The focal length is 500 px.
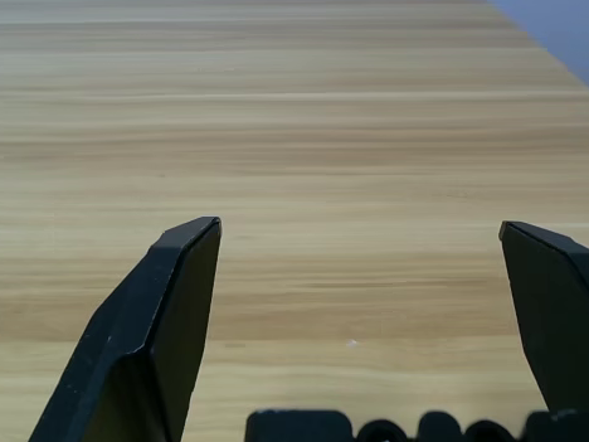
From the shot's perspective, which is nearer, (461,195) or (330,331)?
(330,331)

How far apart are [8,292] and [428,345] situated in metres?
0.228

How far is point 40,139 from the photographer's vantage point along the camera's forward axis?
392 mm

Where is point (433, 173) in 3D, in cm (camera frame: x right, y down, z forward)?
(9.6, -3.3, 33.9)

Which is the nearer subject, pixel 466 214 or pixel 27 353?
pixel 27 353

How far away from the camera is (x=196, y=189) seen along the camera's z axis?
0.346 metres

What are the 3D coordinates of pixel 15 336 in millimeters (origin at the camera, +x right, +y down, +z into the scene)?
(-140, 58, 257)

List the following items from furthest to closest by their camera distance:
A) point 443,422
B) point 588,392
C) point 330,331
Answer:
point 330,331, point 588,392, point 443,422

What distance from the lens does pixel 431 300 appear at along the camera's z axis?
253mm

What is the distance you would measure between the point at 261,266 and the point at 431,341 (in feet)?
0.333

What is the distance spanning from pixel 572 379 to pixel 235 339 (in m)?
0.171

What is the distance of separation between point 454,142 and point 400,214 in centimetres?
9.6

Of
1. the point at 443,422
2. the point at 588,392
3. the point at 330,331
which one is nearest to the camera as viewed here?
the point at 443,422

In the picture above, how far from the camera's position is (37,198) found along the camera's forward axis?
0.342 metres

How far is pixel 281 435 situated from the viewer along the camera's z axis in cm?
6.2

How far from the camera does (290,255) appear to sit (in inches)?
11.31

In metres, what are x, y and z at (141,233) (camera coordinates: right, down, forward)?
(-0.094, 0.008, 0.311)

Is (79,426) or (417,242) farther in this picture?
(417,242)

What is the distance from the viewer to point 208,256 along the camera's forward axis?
115 mm

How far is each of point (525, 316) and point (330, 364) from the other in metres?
0.124

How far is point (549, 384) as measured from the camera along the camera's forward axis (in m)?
0.101

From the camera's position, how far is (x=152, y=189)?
1.141 ft

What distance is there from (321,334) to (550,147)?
0.777 feet
